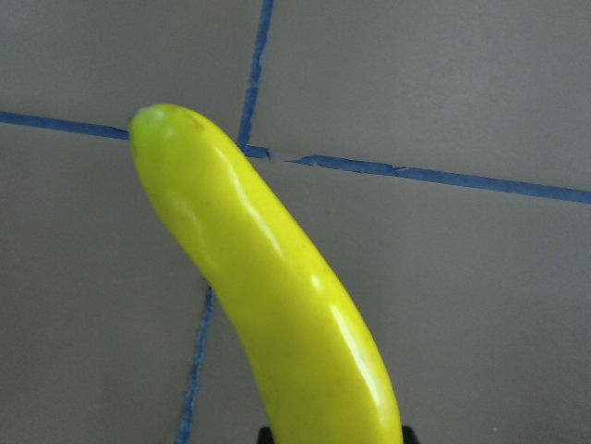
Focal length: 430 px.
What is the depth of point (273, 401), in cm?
11.5
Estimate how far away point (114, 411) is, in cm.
30.9
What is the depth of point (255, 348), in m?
0.118
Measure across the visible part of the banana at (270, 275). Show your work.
Actual size: about 3.1 cm
Edge pixels: (221, 302), (318, 251)
Size in pixels = sqrt((318 - 221)^2 + (302 - 251)^2) = 110 px
